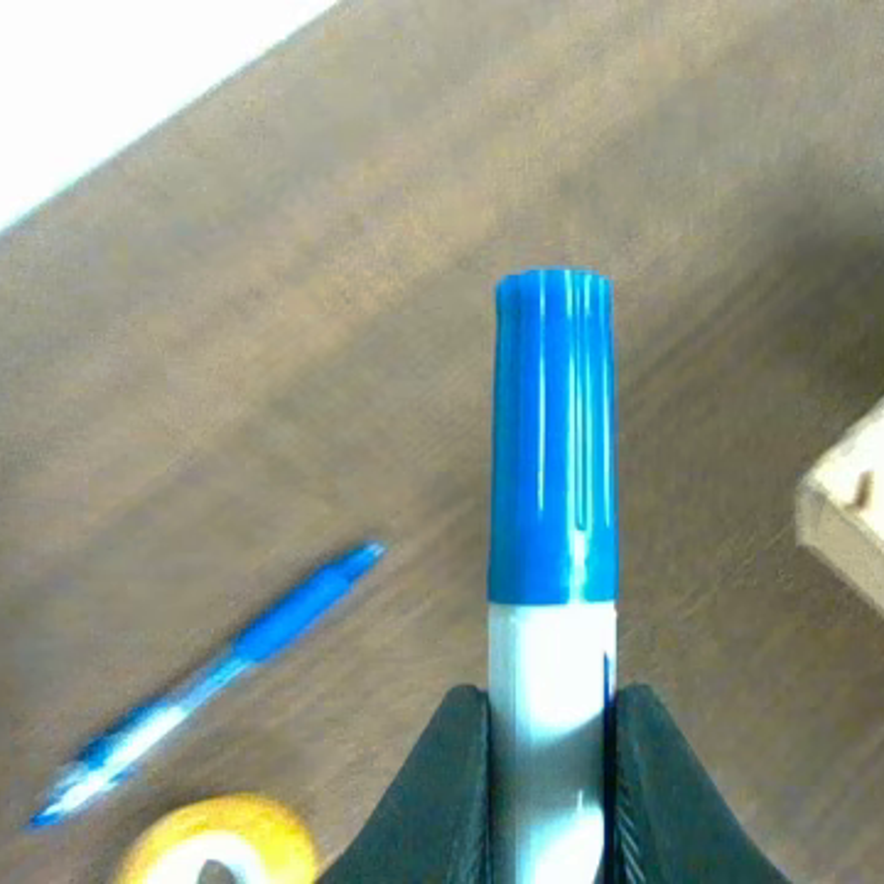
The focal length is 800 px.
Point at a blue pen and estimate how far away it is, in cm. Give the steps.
Location: (104, 762)
Edges: (30, 822), (379, 543)
Size in pixels = √((379 − 30)² + (822 − 543)²) = 447 px
Actual size ≈ 14.8 cm
Distance from the camera = focal length × actual size ÷ size in pixels = 800 × 14.8 ÷ 447 = 26.5 cm
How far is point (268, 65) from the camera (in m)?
0.35
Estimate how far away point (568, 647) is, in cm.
8.5
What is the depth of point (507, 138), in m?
0.33
